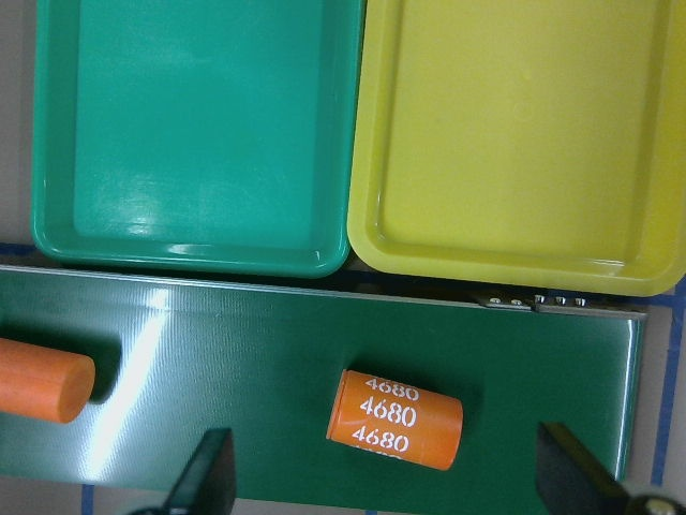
forward distance from fingertips along the tool axis to the orange cylinder near (387, 417) - 6.1 inches
the yellow tray near (520, 158) up/down from approach axis (gripper frame) - up by 4.3 inches
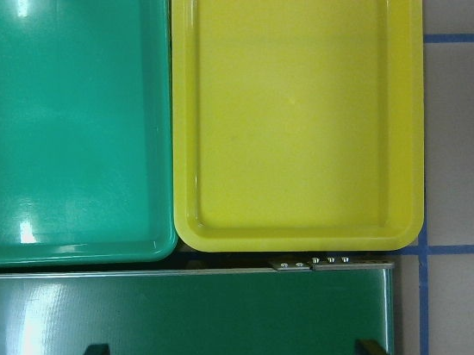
forward distance from fingertips along the tool axis to the yellow tray near (298, 151) - 11.9 inches
the yellow tray near (298, 151) up/down from approach axis (gripper frame) - up by 3.4 inches
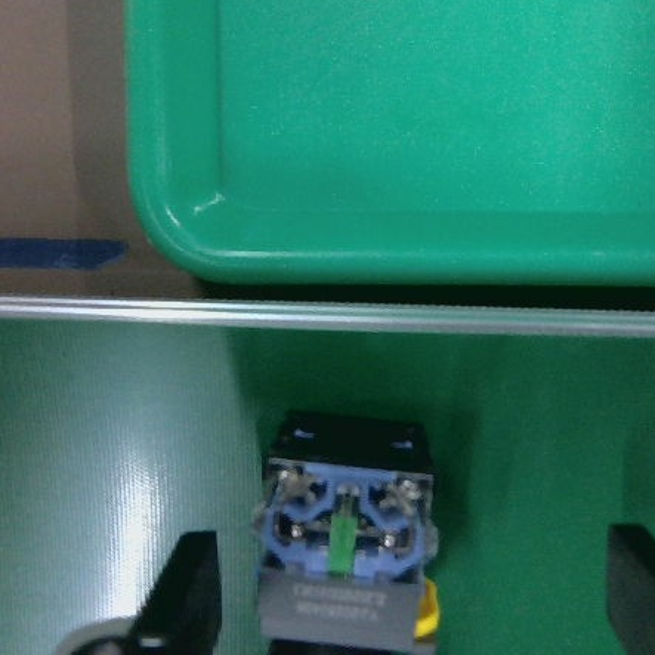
forward distance from fingertips along the tool axis to the green tray near (382, 114) - 2.7 inches
the green tray near (382, 114) up/down from approach axis (gripper frame) - up by 4.3 inches
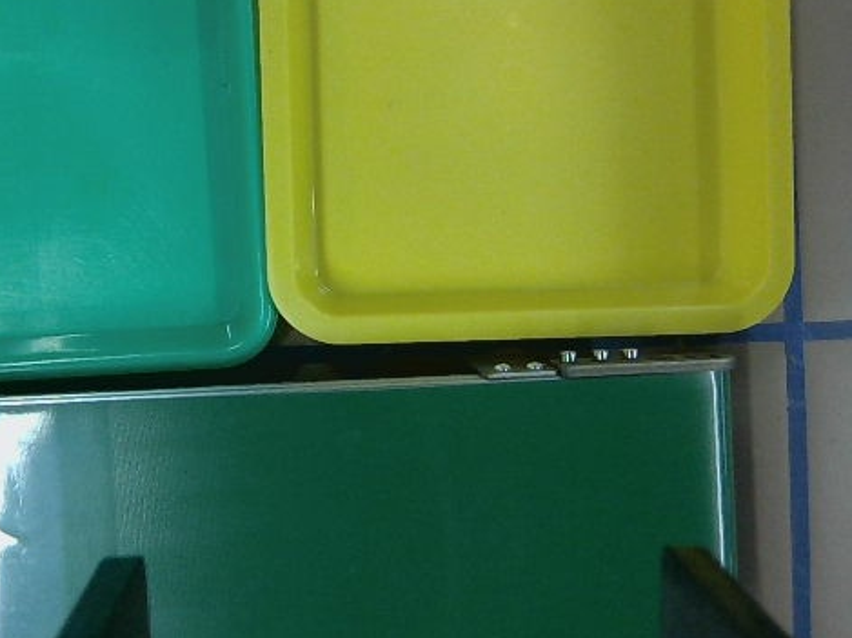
forward distance from fingertips along the tool axis to the green tray near (8, 20) - 12.0 inches
the green tray near (8, 20) up/down from approach axis (gripper frame) - up by 6.1 inches
